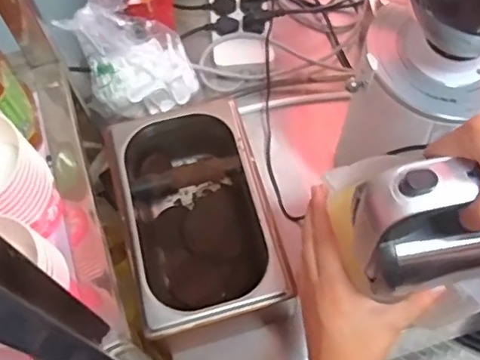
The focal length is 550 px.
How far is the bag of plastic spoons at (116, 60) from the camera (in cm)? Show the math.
Endpoints: (90, 2), (155, 114)
Physical span: about 17.2 cm
Apparent span = sqrt((155 - 90)^2 + (114 - 2)^2) = 129 px
Distance = focal length * physical span / apparent span = 550 * 17.2 / 129 = 73.3 cm
